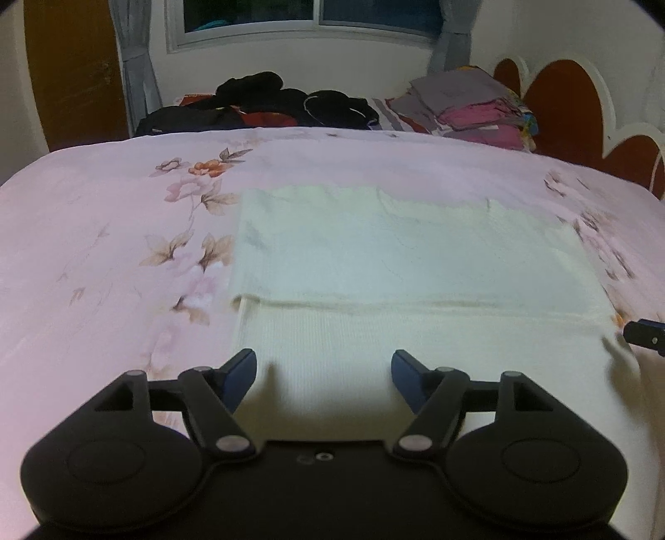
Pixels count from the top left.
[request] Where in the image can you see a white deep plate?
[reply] no white deep plate visible
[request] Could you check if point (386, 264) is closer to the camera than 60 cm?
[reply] yes
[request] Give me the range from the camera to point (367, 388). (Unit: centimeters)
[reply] ~18.4 cm
